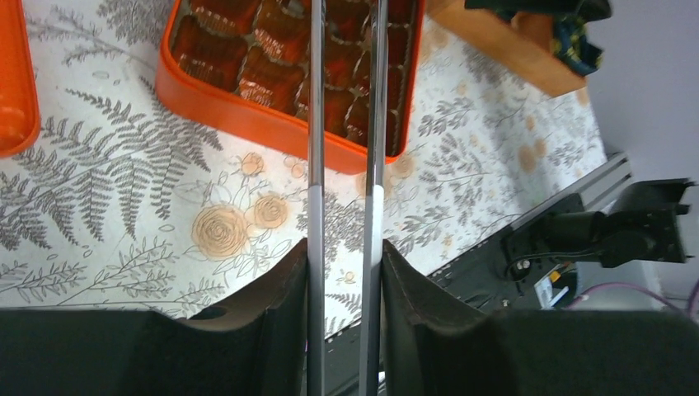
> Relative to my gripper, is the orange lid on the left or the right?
Left
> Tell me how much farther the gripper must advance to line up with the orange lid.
10.2cm
